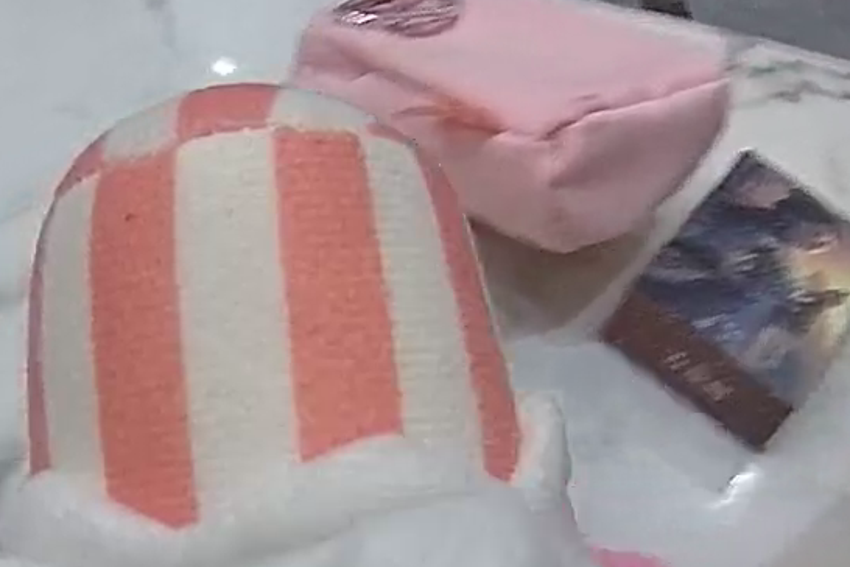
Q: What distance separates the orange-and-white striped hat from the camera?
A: 0.107 m.
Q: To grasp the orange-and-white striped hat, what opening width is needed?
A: 0.046 m.
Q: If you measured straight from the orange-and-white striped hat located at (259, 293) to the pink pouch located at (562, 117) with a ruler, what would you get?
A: 0.183 m.
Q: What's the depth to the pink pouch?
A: 0.271 m.
